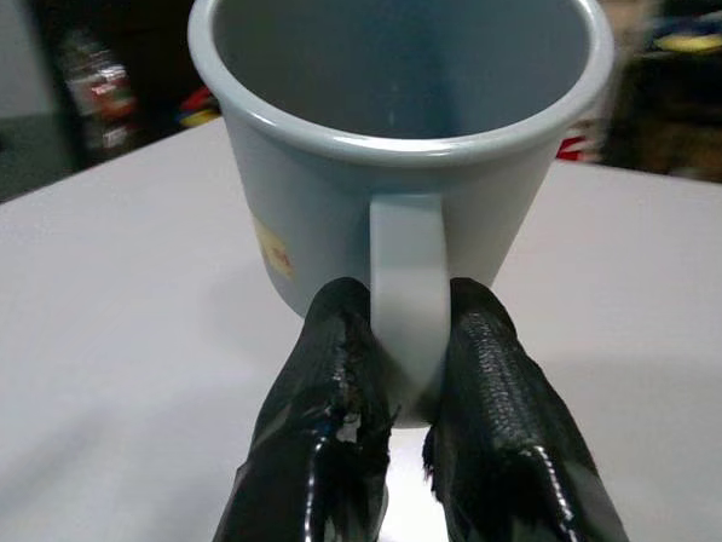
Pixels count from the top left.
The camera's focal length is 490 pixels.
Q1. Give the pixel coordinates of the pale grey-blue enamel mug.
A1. (399, 191)

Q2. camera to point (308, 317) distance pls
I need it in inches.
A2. 3.1

